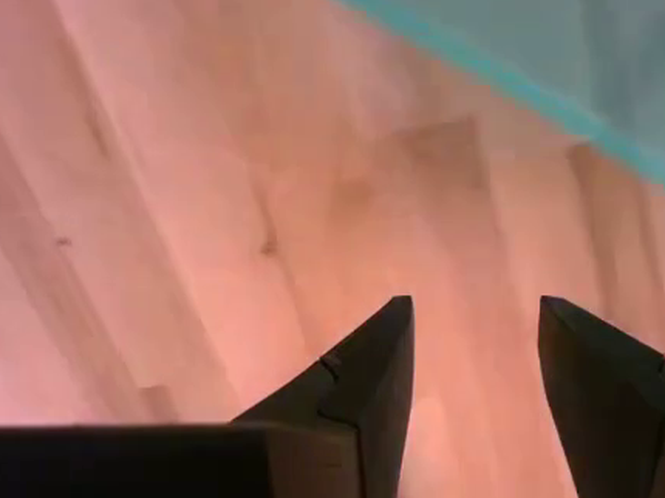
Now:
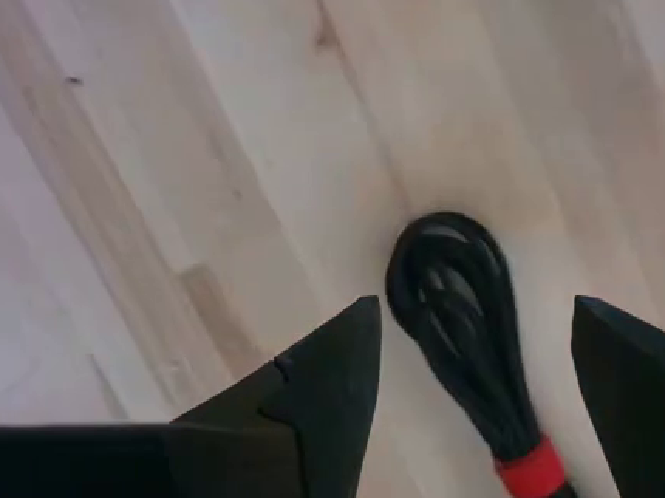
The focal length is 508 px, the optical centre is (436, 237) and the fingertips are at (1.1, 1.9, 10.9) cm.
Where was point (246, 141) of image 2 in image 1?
[200, 308]
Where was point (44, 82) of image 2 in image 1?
[37, 238]
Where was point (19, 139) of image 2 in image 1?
[15, 275]
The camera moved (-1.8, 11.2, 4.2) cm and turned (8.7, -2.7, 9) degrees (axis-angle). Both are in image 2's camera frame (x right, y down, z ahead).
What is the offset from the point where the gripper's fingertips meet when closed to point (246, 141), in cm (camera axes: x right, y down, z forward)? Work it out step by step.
Same point in image 1: (200, 308)
Lens distortion: small
Corrected for the turn = (200, 308) rotated by (-8.7, 2.7, -9) degrees = (240, 422)
Disparity in y = 422 − 141 = 281 px
Pixels from centre = 422 − 237 = 185 px
Depth = (focal length × move down − pixels from centre × move ahead) ÷ disparity = (508 × 11.2 − 185 × 4.2) ÷ 281 = (5689.6 − 777) ÷ 281 = 4912.6 ÷ 281 = 17.5 cm
Right of the camera = (x − centre x) × depth ÷ focal length = (246 − 436) × 17.5 ÷ 508 = -6.5 cm
Down from the camera = (y − centre y) × depth ÷ focal length = (141 − 237) × 17.5 ÷ 508 = -3.3 cm
Offset = (right, down, depth) − fingertips = (-6.5, -3.3, 17.5) − (1.1, 1.9, 10.9) = (-7.6, -5.2, 6.6) cm
Between the fingers? no
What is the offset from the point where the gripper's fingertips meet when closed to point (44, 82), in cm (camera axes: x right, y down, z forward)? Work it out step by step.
Same point in image 1: (37, 238)
Lens distortion: small
Corrected for the turn = (37, 238) rotated by (-8.7, 2.7, -9) degrees = (77, 374)
Disparity in y = 374 − 82 = 292 px
Pixels from centre = 374 − 237 = 137 px
Depth = (focal length × move down − pixels from centre × move ahead) ÷ disparity = (508 × 11.2 − 137 × 4.2) ÷ 292 = (5689.6 − 575.4) ÷ 292 = 5114.2 ÷ 292 = 17.5 cm
Right of the camera ≈ -13.7 cm
Down from the camera ≈ -5.4 cm
Offset = (right, down, depth) − fingertips = (-13.7, -5.4, 17.5) − (1.1, 1.9, 10.9) = (-14.8, -7.3, 6.6) cm
Between the fingers? no
